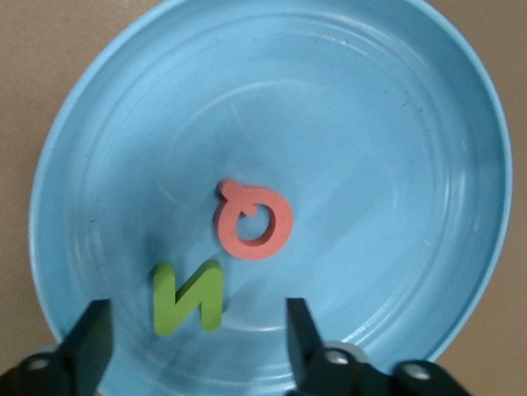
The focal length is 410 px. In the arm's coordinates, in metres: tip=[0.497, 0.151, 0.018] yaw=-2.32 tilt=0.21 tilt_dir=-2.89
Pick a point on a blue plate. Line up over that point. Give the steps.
Blue plate: at (359, 69)
Spot straight below the gripper: (194, 299)
Offset right in the image ≈ 0.074 m
Offset up in the image ≈ 0.096 m
Image right, in the arm's axes = (cos(yaw), sin(yaw)) = (cos(-2.32), sin(-2.32)) = (-0.681, -0.732)
Image up, in the arm's axes = (-sin(yaw), cos(yaw)) = (0.732, -0.681)
Move = offset right · image right + offset up · image up = 0.074 · (-0.681, -0.732) + 0.096 · (0.732, -0.681) = (0.020, -0.120) m
Target = tip + move = (0.497, 0.151) + (0.020, -0.120) = (0.517, 0.031) m
Length of the move = √(0.020² + (-0.120)²) = 0.122 m
Lined up already (within 0.02 m)? 0.122 ≥ 0.02, so no
